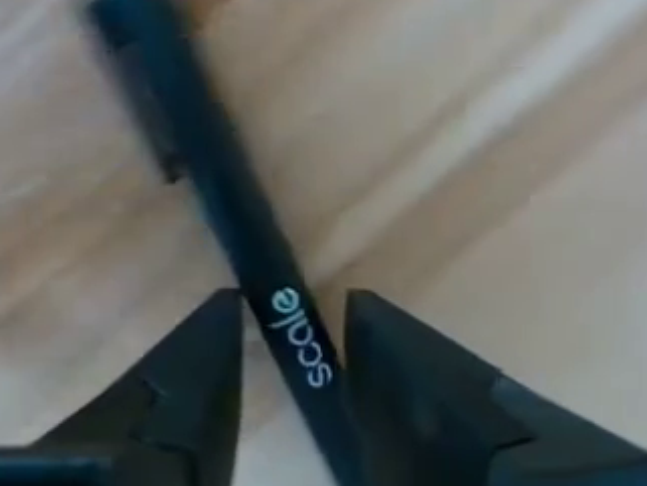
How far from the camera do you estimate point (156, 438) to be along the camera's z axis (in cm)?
6.0

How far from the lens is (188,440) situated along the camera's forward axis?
0.198 ft

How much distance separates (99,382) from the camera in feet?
0.37

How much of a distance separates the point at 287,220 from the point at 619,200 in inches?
2.30

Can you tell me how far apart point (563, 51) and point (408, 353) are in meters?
0.06

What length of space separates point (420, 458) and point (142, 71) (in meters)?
0.06

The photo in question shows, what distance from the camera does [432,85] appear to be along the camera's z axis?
0.355ft

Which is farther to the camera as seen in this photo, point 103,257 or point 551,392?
point 551,392

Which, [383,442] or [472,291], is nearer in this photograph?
[383,442]

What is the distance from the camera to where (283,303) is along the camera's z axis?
0.325ft

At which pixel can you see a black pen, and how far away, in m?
[202,144], 0.092 m

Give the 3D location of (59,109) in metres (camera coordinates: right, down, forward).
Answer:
(-0.041, -0.020, 0.095)

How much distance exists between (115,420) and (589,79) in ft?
0.30

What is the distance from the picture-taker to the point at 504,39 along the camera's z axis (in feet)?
0.35

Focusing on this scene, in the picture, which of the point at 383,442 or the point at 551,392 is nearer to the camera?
the point at 383,442

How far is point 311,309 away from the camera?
10.2 cm

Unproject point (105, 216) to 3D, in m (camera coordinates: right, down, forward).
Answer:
(-0.035, -0.004, 0.102)

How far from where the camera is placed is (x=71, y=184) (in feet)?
0.33
